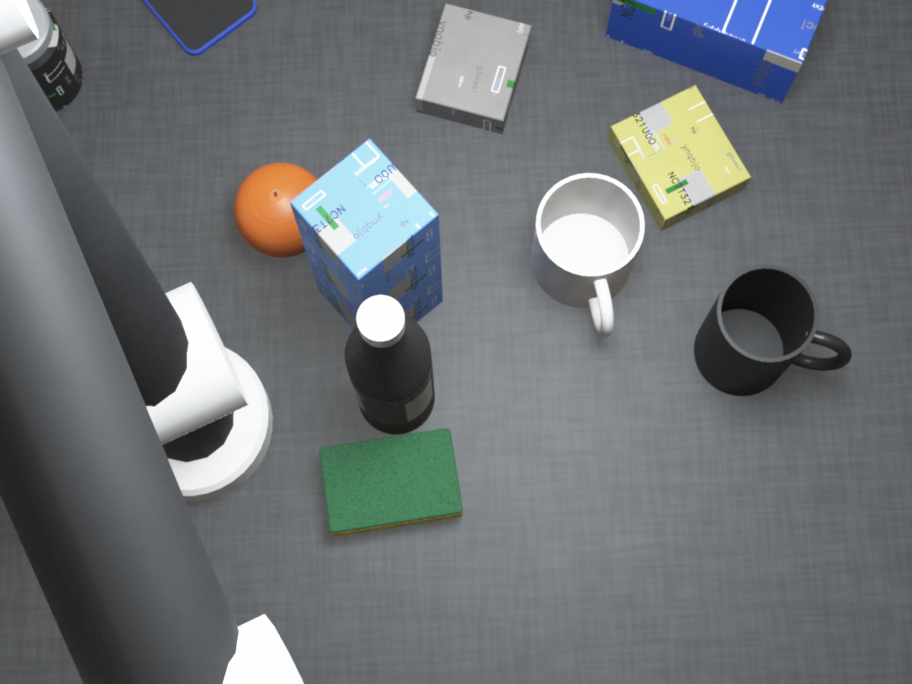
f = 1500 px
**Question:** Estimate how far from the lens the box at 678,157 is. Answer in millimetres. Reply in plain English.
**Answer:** Approximately 1190 millimetres.

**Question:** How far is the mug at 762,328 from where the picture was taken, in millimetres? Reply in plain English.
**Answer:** I'd estimate 1180 millimetres.

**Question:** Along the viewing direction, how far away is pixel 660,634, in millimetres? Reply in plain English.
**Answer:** Roughly 1125 millimetres from the viewpoint.

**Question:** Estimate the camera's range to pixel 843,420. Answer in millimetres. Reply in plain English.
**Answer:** Roughly 1166 millimetres from the viewpoint.

